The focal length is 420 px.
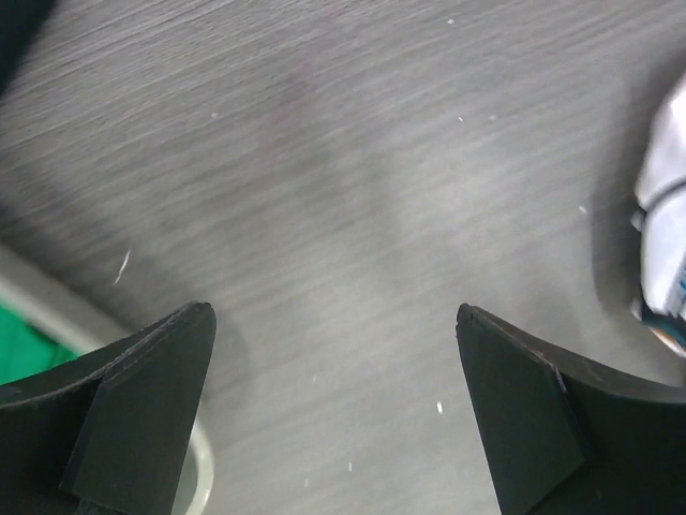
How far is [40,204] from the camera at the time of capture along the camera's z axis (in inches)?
9.96

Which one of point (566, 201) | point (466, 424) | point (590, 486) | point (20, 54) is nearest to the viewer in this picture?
point (590, 486)

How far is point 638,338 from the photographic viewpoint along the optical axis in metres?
0.315

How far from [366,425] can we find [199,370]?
0.668 feet

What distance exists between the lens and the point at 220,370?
0.287 meters

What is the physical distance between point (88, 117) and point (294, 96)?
0.122 m

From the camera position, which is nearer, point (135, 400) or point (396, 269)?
point (135, 400)

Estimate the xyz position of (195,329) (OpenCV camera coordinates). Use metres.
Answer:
(-0.046, 0.022, 0.130)

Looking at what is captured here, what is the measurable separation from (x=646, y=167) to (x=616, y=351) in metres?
0.140

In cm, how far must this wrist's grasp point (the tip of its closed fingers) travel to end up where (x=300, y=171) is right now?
13.8

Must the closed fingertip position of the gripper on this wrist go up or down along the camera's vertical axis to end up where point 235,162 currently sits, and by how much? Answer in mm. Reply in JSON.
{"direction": "up", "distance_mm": 78}

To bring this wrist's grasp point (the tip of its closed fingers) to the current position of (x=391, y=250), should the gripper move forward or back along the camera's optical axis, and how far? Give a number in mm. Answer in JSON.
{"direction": "forward", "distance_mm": 132}

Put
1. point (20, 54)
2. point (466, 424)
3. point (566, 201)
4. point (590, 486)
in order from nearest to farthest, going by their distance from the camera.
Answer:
point (590, 486) → point (20, 54) → point (566, 201) → point (466, 424)

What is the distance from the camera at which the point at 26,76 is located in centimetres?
23.8

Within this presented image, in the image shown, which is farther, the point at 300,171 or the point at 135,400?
the point at 300,171

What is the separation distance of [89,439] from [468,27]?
0.917 ft

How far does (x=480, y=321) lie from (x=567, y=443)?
49 mm

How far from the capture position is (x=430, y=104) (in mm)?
263

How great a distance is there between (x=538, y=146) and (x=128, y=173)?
0.262m

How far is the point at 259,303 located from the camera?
0.280 meters

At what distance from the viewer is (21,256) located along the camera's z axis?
25.8cm

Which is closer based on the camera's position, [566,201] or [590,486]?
[590,486]

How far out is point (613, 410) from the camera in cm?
6.5

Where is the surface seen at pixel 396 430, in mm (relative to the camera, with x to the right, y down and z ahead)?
(39, 127, 311)

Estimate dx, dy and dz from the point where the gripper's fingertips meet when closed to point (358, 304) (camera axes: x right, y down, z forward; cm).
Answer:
(1.3, 1.2, 13.8)

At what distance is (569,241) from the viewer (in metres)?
0.293

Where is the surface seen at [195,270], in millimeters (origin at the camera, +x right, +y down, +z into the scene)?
(-96, 7, 271)
